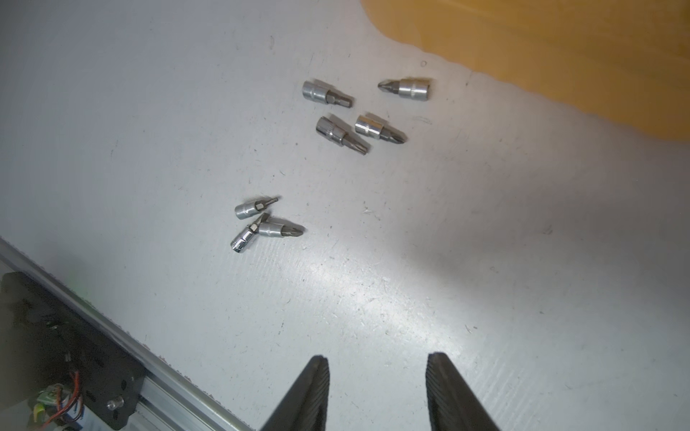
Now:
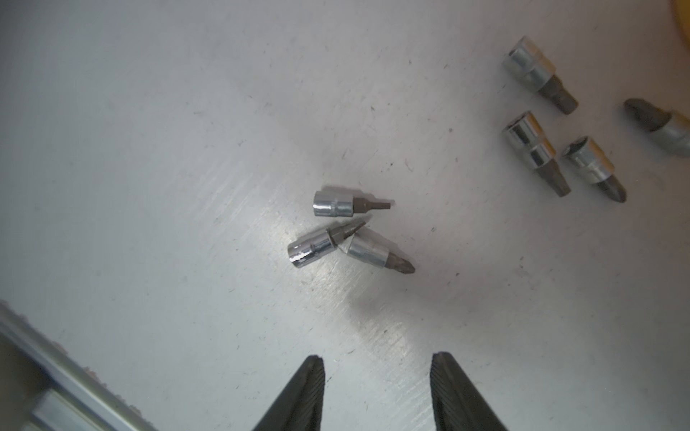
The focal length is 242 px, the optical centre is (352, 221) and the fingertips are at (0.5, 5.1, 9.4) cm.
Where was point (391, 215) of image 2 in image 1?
[282, 204]
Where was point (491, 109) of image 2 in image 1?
[313, 122]
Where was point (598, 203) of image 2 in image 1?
[394, 148]
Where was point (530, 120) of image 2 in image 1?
[324, 120]
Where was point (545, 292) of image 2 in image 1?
[388, 219]
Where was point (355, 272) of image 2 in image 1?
[272, 245]
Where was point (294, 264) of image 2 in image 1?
[236, 251]
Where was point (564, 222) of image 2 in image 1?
[380, 168]
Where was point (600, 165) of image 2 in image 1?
[372, 127]
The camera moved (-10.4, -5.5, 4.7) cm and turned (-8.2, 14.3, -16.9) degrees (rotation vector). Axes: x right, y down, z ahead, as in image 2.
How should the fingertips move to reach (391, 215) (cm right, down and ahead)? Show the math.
In image 1: (282, 204)
Lens distortion: small
With the camera's turn undone = (282, 204) rotated by (8.2, -14.3, 16.9) degrees = (223, 133)
Disparity in x = 223 - 391 = -168 px
Pixels from centre = 223 - 352 = -129 px
Depth = (focal length * move right - pixels from centre * move ahead) / disparity = (242 * (-10.4) - (-129) * 4.7) / (-168) = (-2516.8 - (-606.3)) / (-168) = -1910.5 / (-168) = 11.4 cm
Right of the camera = (x - centre x) * depth / focal length = (391 - 352) * 11.4 / 242 = 1.8 cm
Down from the camera = (y - centre y) * depth / focal length = (215 - 221) * 11.4 / 242 = -0.3 cm
From the fingertips = (right, down, depth) - fingertips = (1.8, -0.3, 11.4) - (0.5, 5.1, 9.4) = (1.3, -5.4, 2.0) cm
Would the fingertips close on that exact spot? no
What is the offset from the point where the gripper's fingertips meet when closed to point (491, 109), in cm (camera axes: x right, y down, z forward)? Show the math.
In image 1: (313, 122)
Lens distortion: small
With the camera's turn undone = (313, 122) rotated by (8.2, -14.3, 16.9) degrees = (284, 53)
Disparity in x = 284 - 491 = -207 px
Pixels from centre = 284 - 352 = -68 px
Depth = (focal length * move right - pixels from centre * move ahead) / disparity = (242 * (-10.4) - (-68) * 4.7) / (-207) = (-2516.8 - (-319.6)) / (-207) = -2197.2 / (-207) = 10.6 cm
Right of the camera ≈ 6.1 cm
Down from the camera ≈ -4.6 cm
From the fingertips = (right, down, depth) - fingertips = (6.1, -4.6, 10.6) - (0.5, 5.1, 9.4) = (5.6, -9.7, 1.2) cm
Would the fingertips close on that exact spot? no
